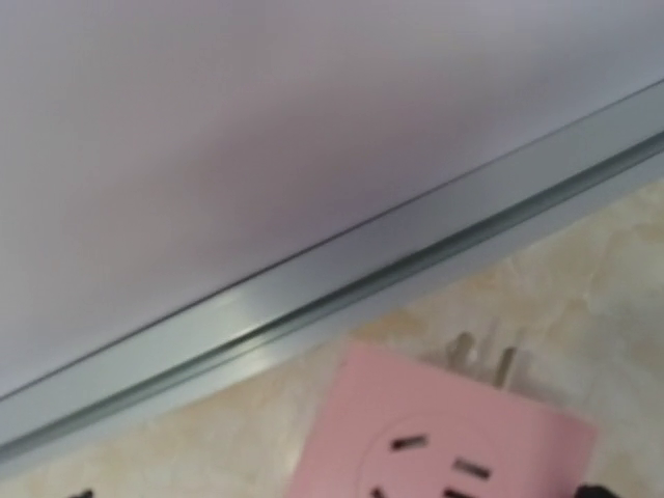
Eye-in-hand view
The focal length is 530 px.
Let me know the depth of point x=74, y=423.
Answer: 19.6 cm
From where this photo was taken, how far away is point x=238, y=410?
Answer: 18.2 cm
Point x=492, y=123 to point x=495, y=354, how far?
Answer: 8.4 cm
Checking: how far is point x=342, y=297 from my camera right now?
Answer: 19.1 cm
